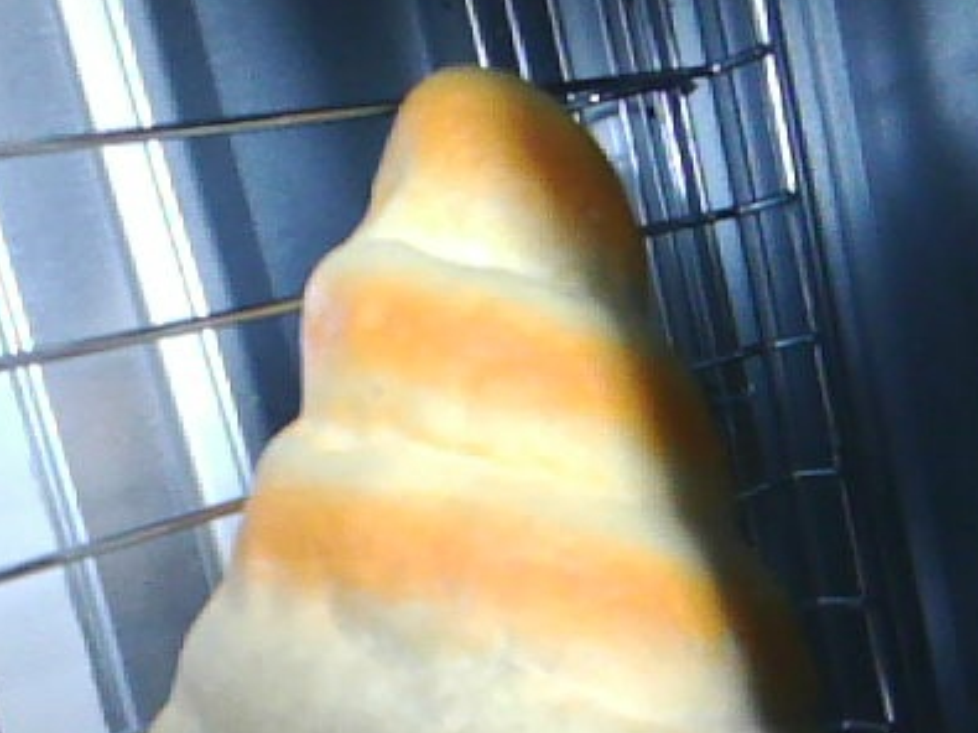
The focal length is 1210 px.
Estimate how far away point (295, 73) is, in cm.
22.0
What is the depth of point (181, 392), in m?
0.197
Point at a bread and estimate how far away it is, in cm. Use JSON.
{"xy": [486, 721], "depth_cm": 10.6}
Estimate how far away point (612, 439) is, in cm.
11.7
